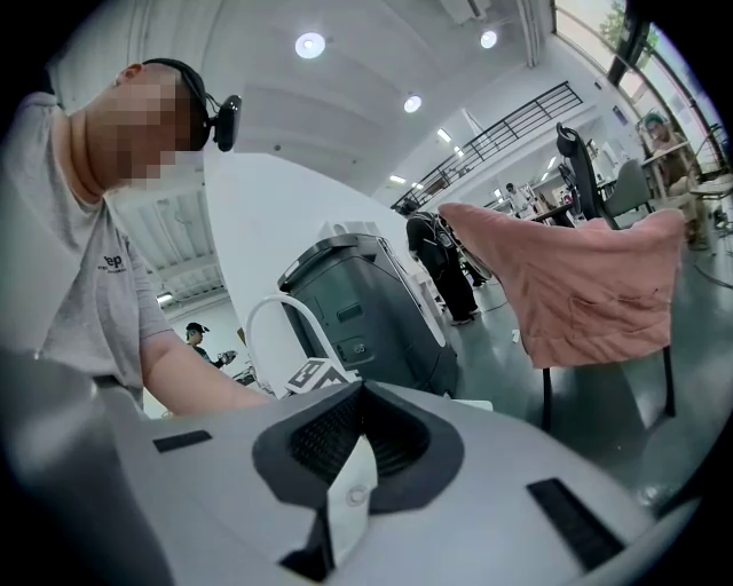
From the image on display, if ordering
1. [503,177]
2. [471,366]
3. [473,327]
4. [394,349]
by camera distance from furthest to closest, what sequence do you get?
[503,177], [473,327], [471,366], [394,349]

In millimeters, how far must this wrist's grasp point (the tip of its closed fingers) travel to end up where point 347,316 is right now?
622

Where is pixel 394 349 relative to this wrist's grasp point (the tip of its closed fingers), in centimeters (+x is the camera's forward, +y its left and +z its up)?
(57.9, -12.3, -17.1)

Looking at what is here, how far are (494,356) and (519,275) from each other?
0.871 m

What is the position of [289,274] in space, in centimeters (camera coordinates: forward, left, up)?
(76.1, 35.7, 9.7)

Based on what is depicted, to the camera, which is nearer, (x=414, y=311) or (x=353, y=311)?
(x=353, y=311)

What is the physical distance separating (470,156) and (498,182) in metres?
1.261

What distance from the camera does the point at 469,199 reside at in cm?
485.7

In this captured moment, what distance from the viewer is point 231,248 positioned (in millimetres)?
849

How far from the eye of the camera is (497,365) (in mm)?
876

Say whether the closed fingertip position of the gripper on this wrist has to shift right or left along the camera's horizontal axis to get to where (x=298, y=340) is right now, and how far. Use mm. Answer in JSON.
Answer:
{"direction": "left", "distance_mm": 366}

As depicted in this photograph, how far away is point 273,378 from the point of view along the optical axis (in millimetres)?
758

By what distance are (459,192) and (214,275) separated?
6.963m

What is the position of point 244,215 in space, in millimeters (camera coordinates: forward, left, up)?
(1041, 881, 576)

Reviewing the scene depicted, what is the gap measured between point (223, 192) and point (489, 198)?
7229mm

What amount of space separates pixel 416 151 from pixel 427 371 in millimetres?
7538

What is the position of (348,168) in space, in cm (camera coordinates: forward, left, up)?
(549.7, 63.6, 462.1)

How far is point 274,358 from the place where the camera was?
0.795 m

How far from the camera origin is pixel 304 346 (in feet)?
2.945

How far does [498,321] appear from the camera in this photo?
54.61 inches

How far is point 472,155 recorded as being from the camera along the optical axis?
158.27 inches

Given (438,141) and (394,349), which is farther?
(438,141)

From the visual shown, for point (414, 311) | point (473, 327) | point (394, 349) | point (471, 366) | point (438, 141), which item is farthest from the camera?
point (438, 141)

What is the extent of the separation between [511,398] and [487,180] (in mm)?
6044

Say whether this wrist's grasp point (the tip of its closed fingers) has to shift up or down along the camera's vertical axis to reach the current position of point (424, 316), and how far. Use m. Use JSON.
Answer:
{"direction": "down", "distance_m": 0.065}

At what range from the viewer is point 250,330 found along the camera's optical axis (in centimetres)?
36.9

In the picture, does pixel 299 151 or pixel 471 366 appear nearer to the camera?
pixel 471 366
